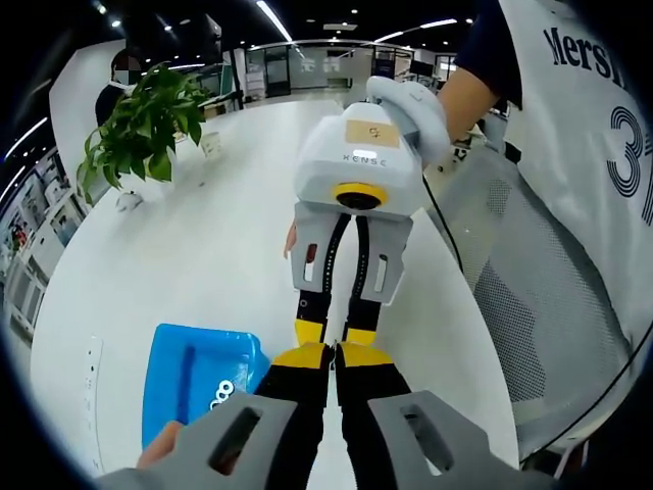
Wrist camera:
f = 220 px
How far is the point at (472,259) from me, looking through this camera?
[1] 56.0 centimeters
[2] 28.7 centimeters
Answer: 2
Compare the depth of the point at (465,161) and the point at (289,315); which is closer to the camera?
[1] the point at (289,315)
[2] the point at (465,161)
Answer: 1
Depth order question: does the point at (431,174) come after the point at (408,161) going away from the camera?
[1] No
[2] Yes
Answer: 2
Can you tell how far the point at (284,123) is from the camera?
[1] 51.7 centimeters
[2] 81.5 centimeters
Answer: 2
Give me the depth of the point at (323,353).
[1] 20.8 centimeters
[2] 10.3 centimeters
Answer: 2
